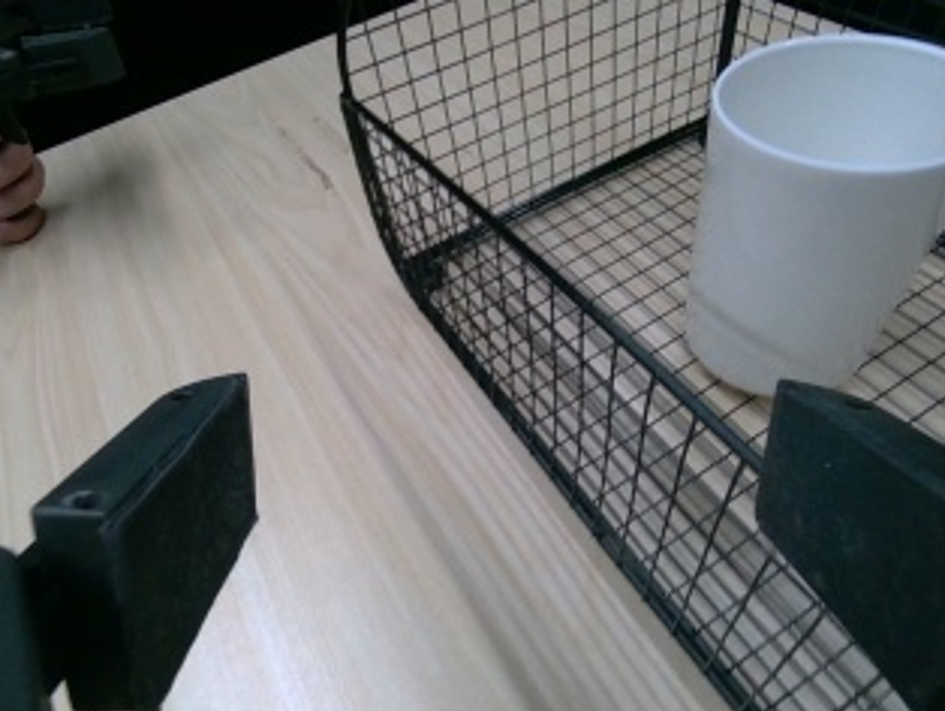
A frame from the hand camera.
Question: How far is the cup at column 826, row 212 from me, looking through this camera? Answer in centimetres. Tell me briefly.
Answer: About 17 centimeters from the camera.

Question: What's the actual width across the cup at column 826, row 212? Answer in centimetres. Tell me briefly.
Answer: Looks like 7 centimeters.

